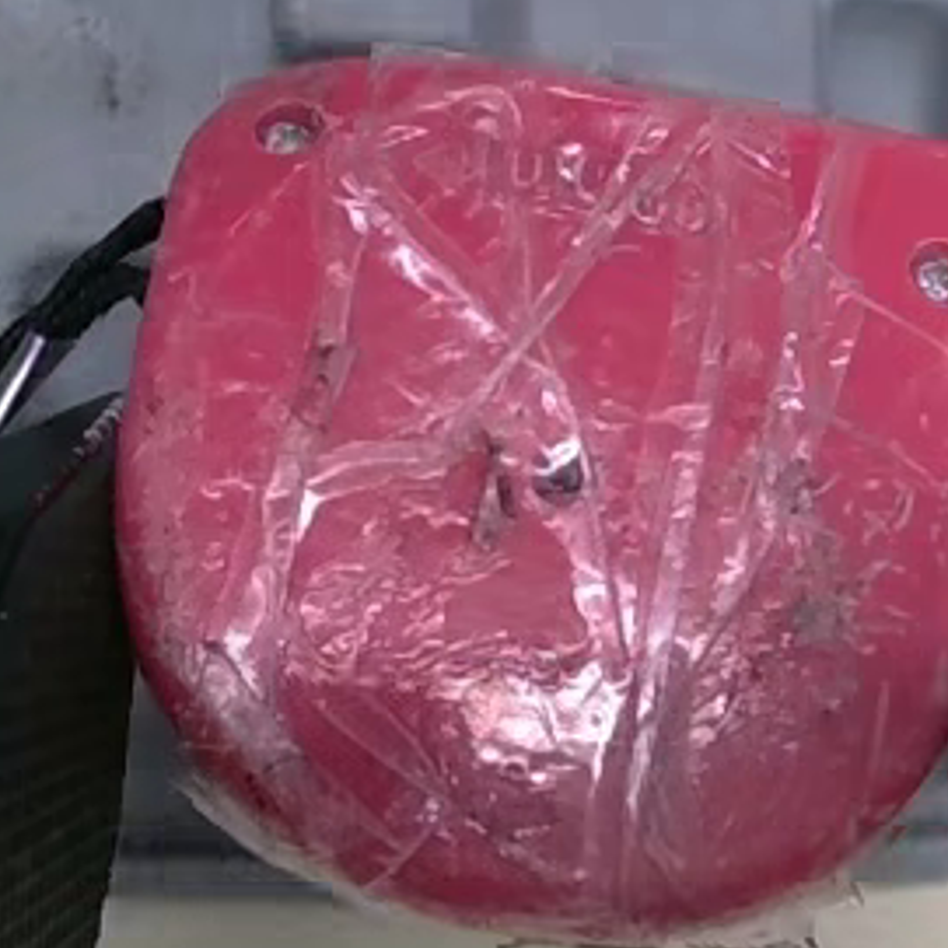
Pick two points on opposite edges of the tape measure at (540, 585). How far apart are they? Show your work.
Physical span ≈ 5.5 cm
Opposite edges: (483, 924), (625, 90)
Span in the image = √((625 − 483)² + (924 − 90)²) = 846 px
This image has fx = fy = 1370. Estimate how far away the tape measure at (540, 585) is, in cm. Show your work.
Distance from the camera = focal length × physical span ÷ span in the image = 1370 × 5.5 ÷ 846 = 8.9 cm
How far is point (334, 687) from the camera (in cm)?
8.0
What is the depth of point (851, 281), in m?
0.092
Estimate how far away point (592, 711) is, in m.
0.081
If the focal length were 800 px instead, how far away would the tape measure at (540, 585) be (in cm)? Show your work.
Distance from the camera = focal length × physical span ÷ span in the image = 800 × 5.5 ÷ 846 = 5.2 cm
